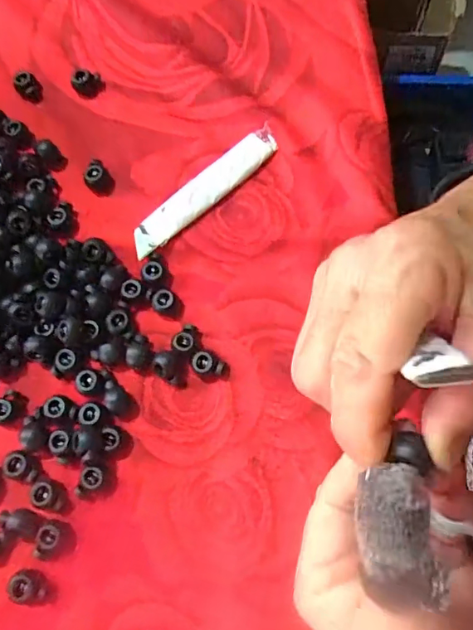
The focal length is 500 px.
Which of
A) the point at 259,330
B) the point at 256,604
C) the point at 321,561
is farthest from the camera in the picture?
the point at 259,330

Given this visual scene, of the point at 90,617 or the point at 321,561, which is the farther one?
the point at 90,617

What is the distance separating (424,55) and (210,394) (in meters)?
0.605

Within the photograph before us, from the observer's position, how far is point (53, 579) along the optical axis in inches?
10.09

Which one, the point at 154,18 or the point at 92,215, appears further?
the point at 154,18

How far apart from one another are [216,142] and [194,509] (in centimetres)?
22.1

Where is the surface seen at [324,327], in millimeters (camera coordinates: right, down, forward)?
(31, 5, 177)

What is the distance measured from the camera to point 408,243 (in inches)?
6.23

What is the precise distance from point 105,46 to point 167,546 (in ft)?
1.065

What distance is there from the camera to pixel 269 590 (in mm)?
248

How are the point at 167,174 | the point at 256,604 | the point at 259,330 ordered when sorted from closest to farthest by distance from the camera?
the point at 256,604, the point at 259,330, the point at 167,174

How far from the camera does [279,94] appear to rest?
33.1 centimetres

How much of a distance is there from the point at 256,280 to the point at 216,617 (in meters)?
0.179

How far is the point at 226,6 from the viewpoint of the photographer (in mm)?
353

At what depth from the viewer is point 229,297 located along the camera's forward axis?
29.7cm

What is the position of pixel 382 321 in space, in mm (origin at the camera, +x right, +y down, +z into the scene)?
(45, 2, 156)

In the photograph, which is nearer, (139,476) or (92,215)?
(139,476)

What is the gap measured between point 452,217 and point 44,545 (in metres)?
0.240

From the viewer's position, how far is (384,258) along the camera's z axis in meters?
0.160

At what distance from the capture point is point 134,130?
0.332 m

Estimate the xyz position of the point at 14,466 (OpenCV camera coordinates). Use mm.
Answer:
(-117, 80, 265)

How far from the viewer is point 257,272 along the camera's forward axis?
11.83 inches

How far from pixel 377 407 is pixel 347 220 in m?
0.165
